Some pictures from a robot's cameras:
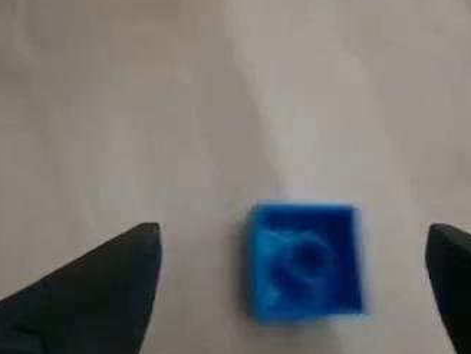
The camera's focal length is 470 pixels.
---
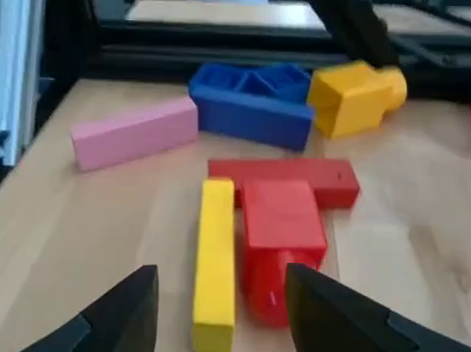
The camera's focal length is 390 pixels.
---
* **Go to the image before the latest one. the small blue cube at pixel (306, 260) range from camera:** 13.6 centimetres
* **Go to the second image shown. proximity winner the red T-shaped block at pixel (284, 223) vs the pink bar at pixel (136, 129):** the red T-shaped block
